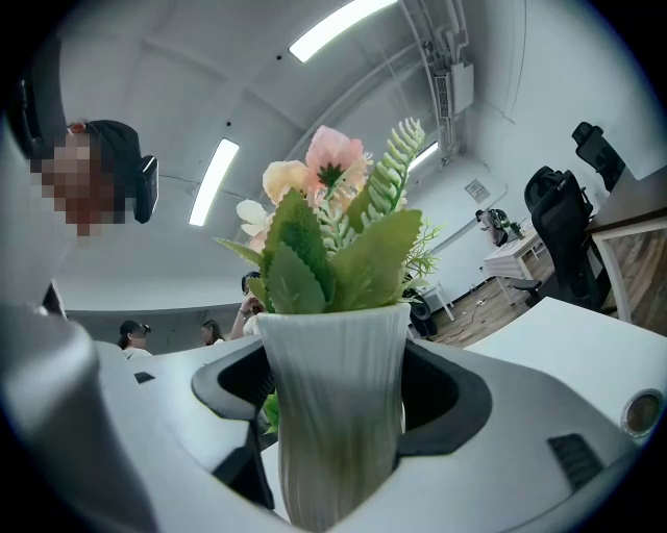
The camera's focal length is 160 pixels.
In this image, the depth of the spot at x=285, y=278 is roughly 0.075 m.
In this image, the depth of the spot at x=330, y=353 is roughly 0.069 m.
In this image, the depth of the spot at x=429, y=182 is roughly 3.692 m.
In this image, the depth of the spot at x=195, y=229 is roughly 2.515 m.
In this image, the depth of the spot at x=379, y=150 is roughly 2.839 m.
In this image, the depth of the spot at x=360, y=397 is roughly 0.070 m.
